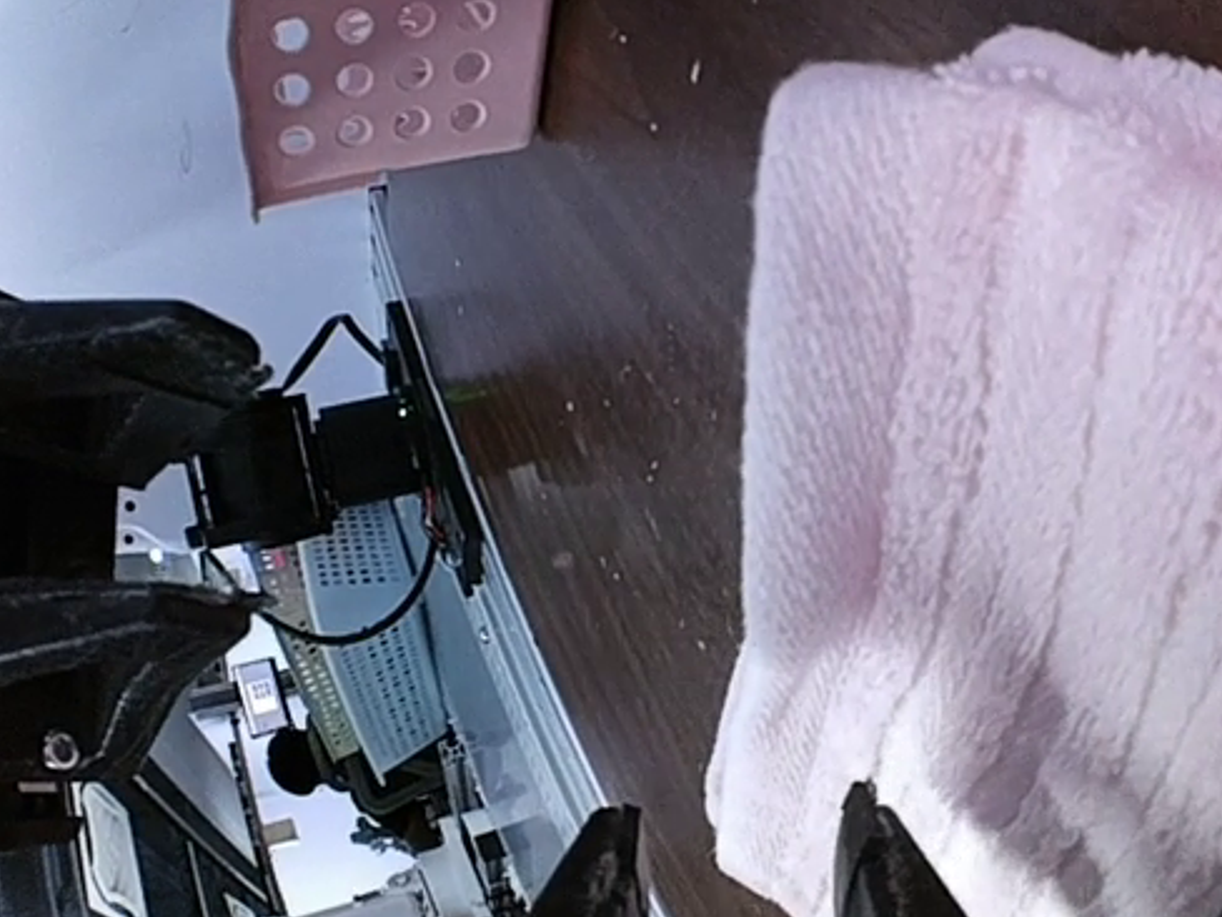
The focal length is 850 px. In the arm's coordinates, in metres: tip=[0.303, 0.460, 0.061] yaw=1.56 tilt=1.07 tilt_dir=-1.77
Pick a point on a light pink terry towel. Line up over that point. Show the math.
Light pink terry towel: pixel (1130, 419)
Going straight down, the gripper lands at: (880, 787)
Error right in the image ≈ 0.030 m
Error up in the image ≈ 0.057 m
Image right, in the arm's axes = (cos(yaw), sin(yaw)) = (cos(1.56), sin(1.56)) = (0.011, 1.000)
Image up, in the arm's axes = (-sin(yaw), cos(yaw)) = (-1.000, 0.011)
Move = error right × image right + error up × image up = 0.030 × (0.011, 1.000) + 0.057 × (-1.000, 0.011) = (-0.057, 0.031) m
New position = tip + move = (0.303, 0.460) + (-0.057, 0.031) = (0.246, 0.491) m
Distance to move = √((-0.057)² + 0.031²) = 0.065 m
Lined up already (within 0.02 m)? 0.065 ≥ 0.02, so no
